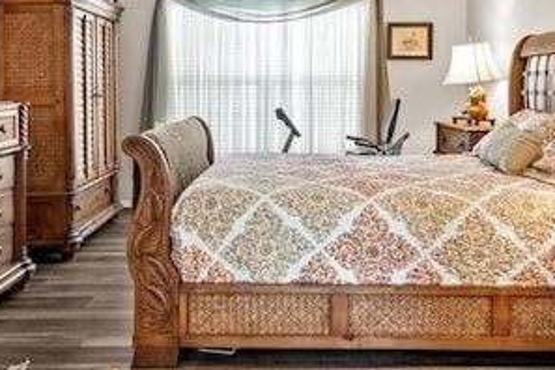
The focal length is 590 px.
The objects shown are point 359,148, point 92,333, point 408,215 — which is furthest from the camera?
point 359,148

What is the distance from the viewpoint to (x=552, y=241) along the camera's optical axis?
8.06 feet

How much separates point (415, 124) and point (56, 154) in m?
3.42

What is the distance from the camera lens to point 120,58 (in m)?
5.68

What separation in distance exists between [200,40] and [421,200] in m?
3.71

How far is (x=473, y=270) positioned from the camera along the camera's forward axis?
2490mm

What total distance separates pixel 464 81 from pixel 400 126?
1240 mm

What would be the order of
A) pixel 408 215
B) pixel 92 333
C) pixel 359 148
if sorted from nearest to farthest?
pixel 408 215, pixel 92 333, pixel 359 148

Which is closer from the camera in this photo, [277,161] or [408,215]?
[408,215]

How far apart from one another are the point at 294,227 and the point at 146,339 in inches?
30.2

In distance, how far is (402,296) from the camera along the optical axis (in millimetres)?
2539

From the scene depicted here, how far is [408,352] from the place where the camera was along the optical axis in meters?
2.71

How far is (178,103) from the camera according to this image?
5.75 m

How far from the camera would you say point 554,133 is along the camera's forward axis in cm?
305

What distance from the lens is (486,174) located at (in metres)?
2.86

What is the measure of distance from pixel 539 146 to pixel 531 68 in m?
1.27

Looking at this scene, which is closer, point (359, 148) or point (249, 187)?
point (249, 187)

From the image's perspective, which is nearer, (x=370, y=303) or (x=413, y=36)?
(x=370, y=303)

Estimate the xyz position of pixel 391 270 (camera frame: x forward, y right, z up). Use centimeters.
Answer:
(250, 47, -34)

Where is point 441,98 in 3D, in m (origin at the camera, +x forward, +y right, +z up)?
(5.81, 1.65, 0.88)

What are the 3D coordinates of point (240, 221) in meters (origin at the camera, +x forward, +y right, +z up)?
(2.50, -0.15, -0.14)

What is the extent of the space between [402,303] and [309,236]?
487 mm

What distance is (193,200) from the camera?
252cm
